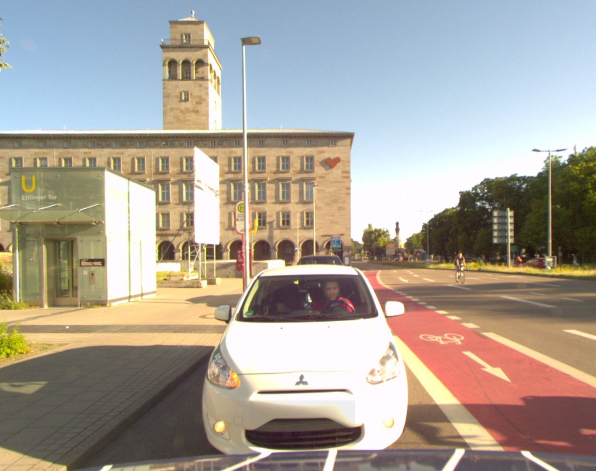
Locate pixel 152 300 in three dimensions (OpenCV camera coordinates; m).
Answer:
(-5.32, 2.46, 14.48)

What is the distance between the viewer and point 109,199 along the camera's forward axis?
12.3 meters

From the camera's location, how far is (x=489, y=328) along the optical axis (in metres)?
7.86

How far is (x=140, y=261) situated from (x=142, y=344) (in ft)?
24.4

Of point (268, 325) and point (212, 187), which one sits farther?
point (212, 187)

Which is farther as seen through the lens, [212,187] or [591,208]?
[591,208]

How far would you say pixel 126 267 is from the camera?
42.7ft

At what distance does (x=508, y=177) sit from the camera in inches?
2770

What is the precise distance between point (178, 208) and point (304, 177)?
19.3 meters

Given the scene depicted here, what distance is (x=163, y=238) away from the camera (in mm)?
58084

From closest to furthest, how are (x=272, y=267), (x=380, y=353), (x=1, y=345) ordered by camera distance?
(x=380, y=353), (x=1, y=345), (x=272, y=267)

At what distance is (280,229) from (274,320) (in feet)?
171

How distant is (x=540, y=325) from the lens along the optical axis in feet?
25.7

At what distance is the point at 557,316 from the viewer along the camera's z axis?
8.84 meters

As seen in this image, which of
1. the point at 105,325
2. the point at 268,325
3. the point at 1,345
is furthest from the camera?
the point at 105,325

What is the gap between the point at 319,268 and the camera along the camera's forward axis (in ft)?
40.1

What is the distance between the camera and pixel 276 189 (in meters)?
57.0

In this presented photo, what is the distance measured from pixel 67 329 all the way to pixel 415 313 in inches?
343

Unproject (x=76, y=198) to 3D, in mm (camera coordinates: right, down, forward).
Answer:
(-6529, -1064, 12077)

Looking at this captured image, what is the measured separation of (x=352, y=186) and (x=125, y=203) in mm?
45522

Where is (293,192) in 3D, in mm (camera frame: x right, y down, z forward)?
(-292, -6234, 56778)

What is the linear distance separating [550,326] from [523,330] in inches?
36.2

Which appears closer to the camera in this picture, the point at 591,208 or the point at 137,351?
the point at 137,351
